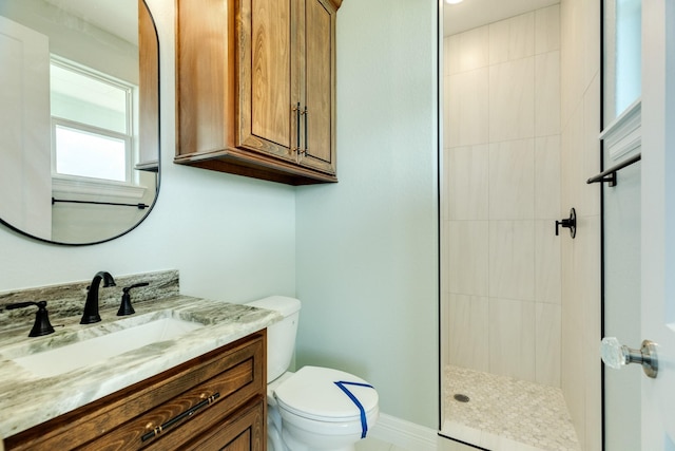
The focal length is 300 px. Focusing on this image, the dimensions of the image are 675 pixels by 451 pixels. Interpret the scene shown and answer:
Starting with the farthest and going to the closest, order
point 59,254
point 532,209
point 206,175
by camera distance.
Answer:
point 532,209 → point 206,175 → point 59,254

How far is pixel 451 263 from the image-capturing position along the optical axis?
2.46 meters

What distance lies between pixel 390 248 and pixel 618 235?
92cm

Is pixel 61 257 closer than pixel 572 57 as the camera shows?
Yes

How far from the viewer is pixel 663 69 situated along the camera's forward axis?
0.44 metres

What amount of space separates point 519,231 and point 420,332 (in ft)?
3.92

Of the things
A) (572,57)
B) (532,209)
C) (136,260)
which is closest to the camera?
(136,260)

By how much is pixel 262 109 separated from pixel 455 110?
178 cm

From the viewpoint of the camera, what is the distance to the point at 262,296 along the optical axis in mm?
1706

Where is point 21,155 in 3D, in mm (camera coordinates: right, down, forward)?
(-940, -207, 902)

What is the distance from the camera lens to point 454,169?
2436mm

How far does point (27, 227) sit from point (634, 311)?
1.81m

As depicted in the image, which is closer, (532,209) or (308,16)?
(308,16)

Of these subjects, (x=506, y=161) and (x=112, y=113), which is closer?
(x=112, y=113)

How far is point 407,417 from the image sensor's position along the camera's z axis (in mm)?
1629

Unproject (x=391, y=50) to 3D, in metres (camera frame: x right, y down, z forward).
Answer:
(0.30, -0.96, 1.66)

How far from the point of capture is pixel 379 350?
1.70 metres

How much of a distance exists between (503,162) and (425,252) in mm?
1195

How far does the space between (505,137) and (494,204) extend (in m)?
0.49

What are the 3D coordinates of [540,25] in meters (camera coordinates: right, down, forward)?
(1.43, -1.40, 2.13)

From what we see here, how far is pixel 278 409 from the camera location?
1257 mm

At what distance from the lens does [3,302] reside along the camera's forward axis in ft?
2.78

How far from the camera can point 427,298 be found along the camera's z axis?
62.1 inches
